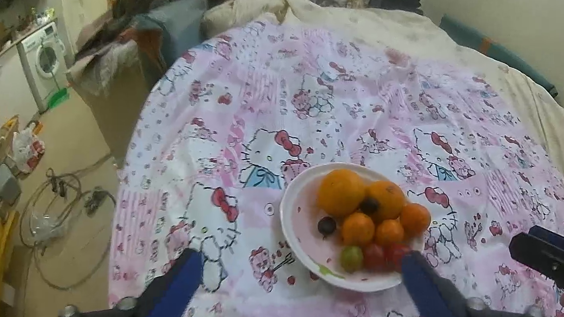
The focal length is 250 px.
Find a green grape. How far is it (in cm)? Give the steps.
Location: (352, 258)
Edges: (338, 259), (363, 259)
Size in the image = 363 - 338 = 25 px
True size ≈ 3.0 cm
Depth = focal length × true size / size in the image = 250 × 3.0 / 25 = 30.0 cm
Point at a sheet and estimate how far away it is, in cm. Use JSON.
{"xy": [340, 107], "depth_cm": 47.6}
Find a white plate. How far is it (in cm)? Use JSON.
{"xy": [296, 242], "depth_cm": 27.6}
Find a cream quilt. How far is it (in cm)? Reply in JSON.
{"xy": [379, 19], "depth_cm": 104.7}
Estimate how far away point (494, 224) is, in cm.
33.1
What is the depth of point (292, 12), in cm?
78.5
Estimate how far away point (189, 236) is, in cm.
25.7
